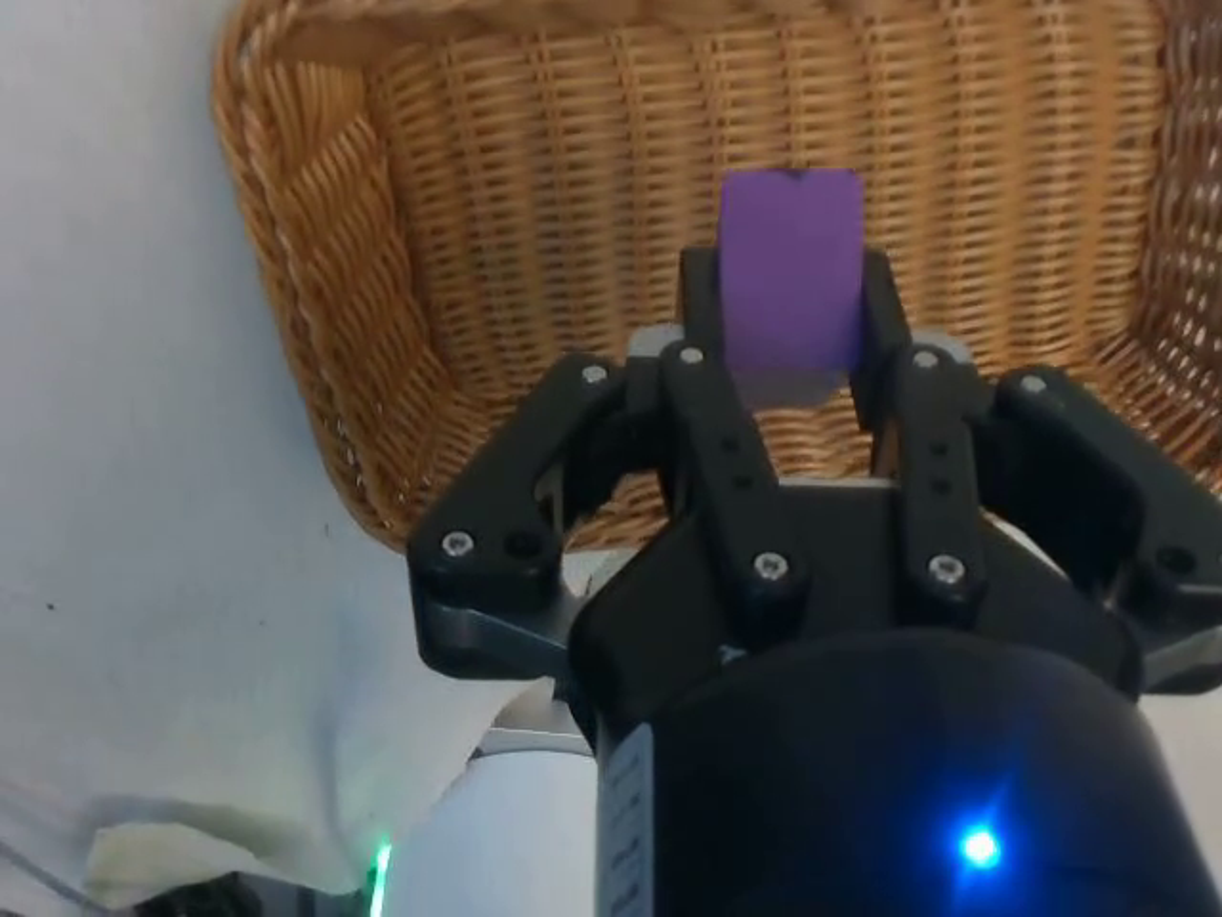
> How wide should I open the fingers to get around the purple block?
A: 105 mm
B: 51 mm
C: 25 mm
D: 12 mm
C: 25 mm
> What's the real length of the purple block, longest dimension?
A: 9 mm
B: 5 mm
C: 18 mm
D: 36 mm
D: 36 mm
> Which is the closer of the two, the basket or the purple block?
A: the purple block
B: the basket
A: the purple block
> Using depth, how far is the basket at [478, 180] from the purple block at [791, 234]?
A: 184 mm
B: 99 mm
A: 184 mm
